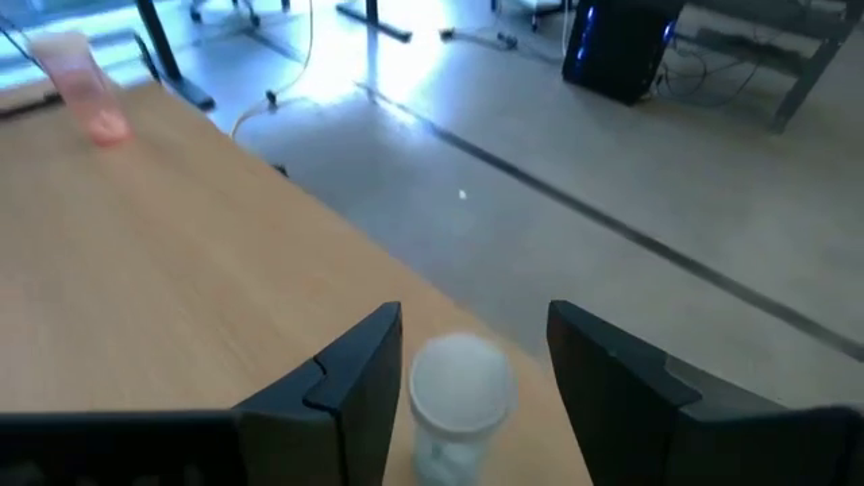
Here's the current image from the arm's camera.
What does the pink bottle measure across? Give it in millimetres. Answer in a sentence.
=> Side to side, the width of the pink bottle is about 28 millimeters.
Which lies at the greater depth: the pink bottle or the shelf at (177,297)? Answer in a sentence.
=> Ranking the pink bottle and the shelf by depth, the farther comes out as the pink bottle.
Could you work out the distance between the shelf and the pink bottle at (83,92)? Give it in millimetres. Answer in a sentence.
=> From the shelf to the pink bottle it is 155 millimeters.
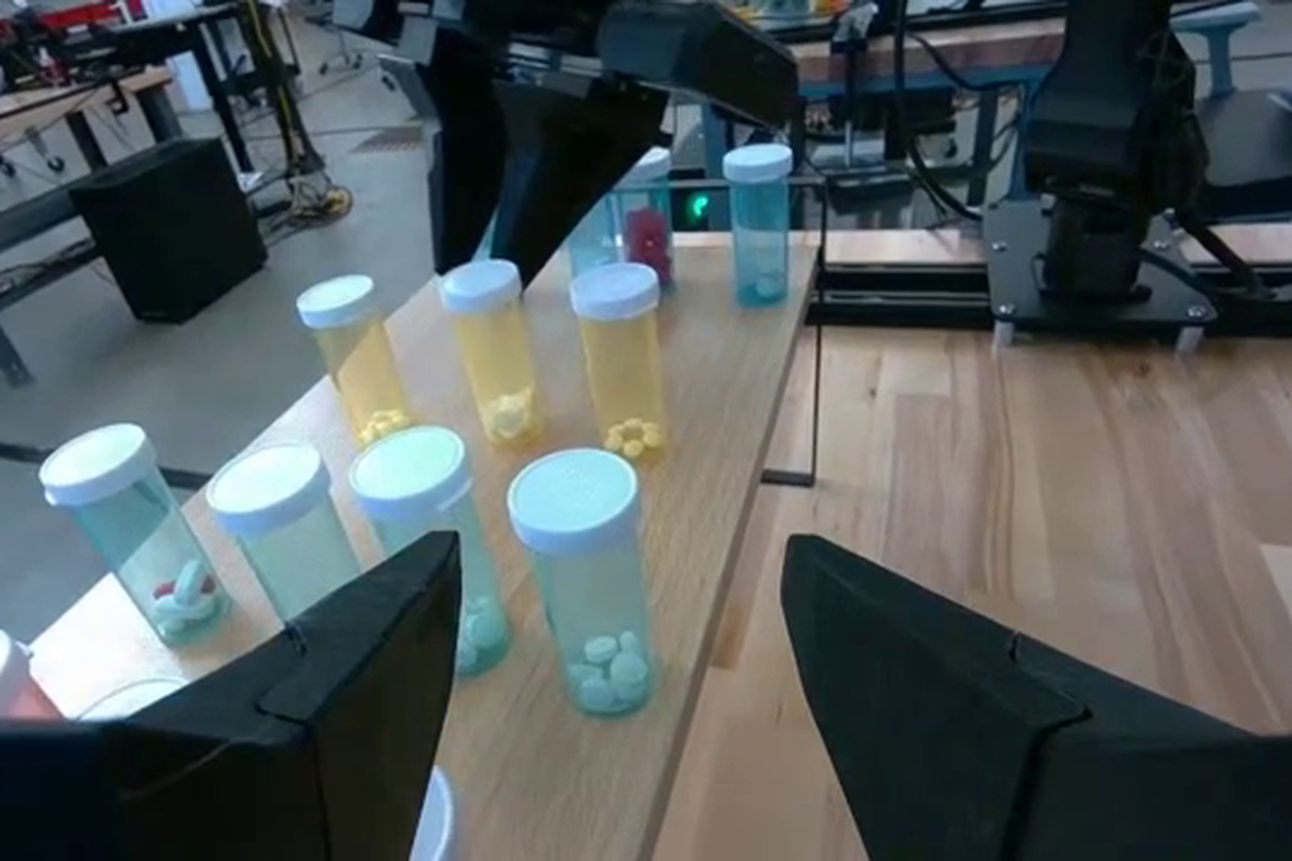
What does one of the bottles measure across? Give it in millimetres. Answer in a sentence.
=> Side to side, the width of one of the bottles is about 23 millimeters.
